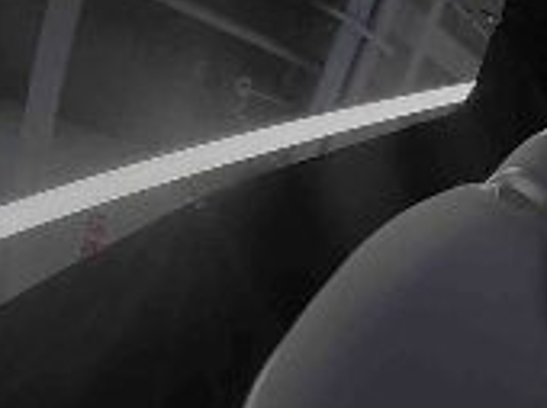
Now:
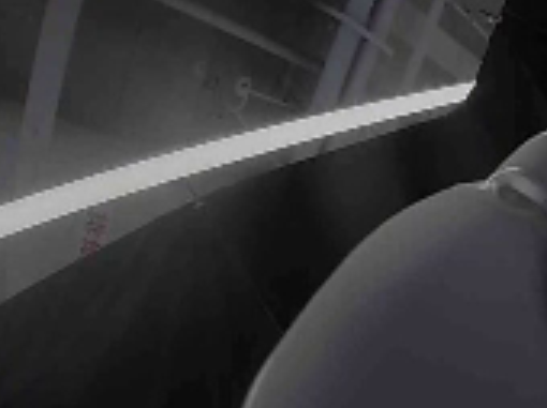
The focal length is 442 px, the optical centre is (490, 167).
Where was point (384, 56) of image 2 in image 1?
[384, 56]
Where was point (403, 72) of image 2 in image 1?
[404, 72]
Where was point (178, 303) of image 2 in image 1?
[179, 304]
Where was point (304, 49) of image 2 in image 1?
[304, 49]
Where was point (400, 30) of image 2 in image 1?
[401, 30]
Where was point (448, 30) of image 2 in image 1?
[449, 30]
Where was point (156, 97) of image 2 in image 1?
[156, 98]
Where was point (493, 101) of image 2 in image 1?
[494, 101]
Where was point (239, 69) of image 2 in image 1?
[240, 69]
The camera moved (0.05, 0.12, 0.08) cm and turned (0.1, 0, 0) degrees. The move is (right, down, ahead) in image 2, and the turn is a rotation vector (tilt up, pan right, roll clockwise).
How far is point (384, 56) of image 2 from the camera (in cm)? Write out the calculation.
In image 1: (384, 56)
Lens distortion: too large to triangulate
Estimated depth ≈ 275.4 cm
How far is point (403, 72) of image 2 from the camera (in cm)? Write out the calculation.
In image 1: (404, 72)
Lens distortion: too large to triangulate
Estimated depth ≈ 293.4 cm
